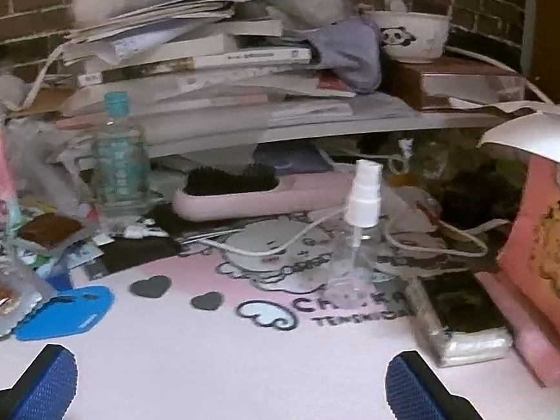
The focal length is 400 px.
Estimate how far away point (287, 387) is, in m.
0.203
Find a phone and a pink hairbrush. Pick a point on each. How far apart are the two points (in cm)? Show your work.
Phone: at (459, 312), depth ≈ 22.4 cm
Pink hairbrush: at (251, 190), depth ≈ 34.5 cm
Gap in the image plane ≈ 15.8 cm
Depth gap = 34.5 - 22.4 = 12.1 cm
Distance = sqrt(gap in the image plane^2 + depth gap^2) = sqrt(15.8^2 + 12.1^2) = 19.9 cm
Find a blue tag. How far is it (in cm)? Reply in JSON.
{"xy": [66, 312], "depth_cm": 24.6}
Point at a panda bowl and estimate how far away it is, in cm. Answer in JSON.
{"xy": [412, 33], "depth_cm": 37.7}
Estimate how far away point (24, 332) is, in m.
0.225
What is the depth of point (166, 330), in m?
0.239
